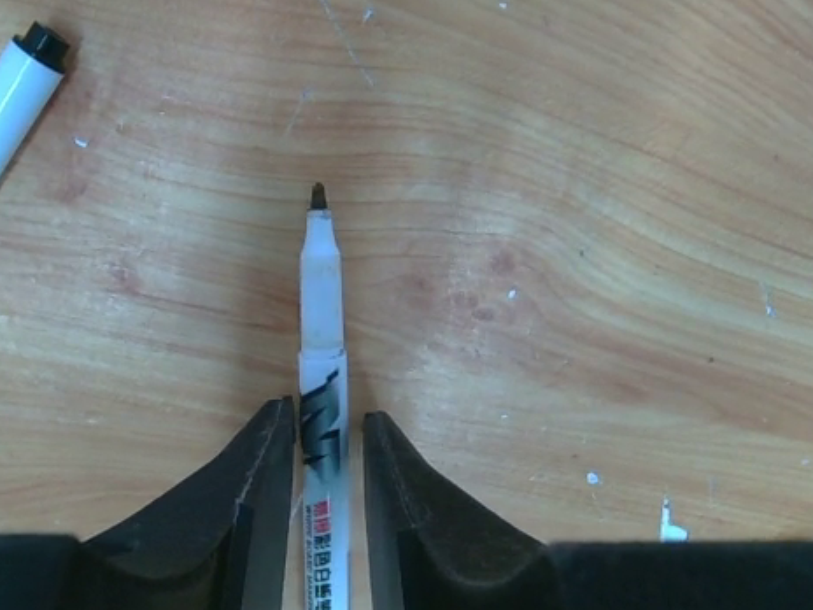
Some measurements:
jaw tip to the white pen @ [27, 74] distance: 88 millimeters
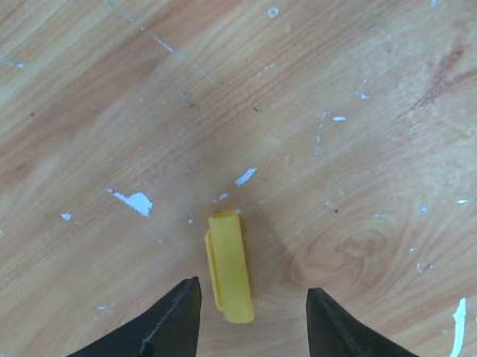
jaw tip to the yellow cap @ [231, 292] distance: 12 millimeters
